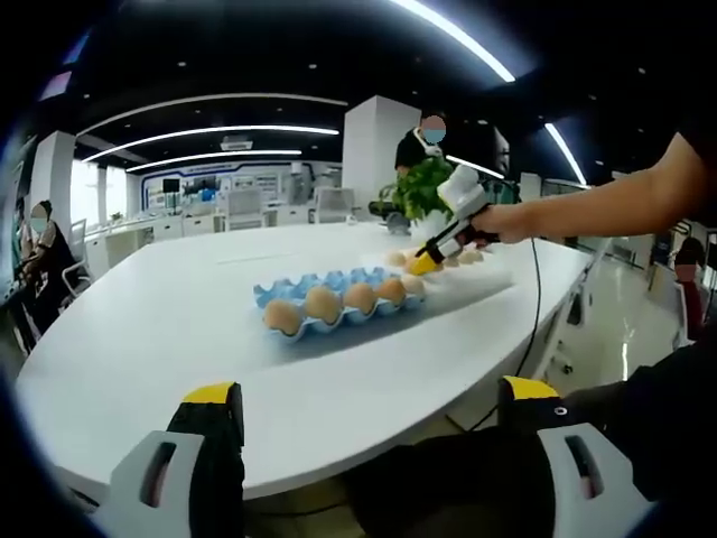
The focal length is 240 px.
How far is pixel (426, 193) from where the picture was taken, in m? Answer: 0.808 metres
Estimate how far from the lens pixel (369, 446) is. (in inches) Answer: 5.8 inches
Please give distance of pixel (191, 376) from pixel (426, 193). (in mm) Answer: 843 millimetres
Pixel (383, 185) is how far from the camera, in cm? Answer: 339.6 centimetres
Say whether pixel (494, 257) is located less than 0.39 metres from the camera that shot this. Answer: no
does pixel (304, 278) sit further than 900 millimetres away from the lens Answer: no
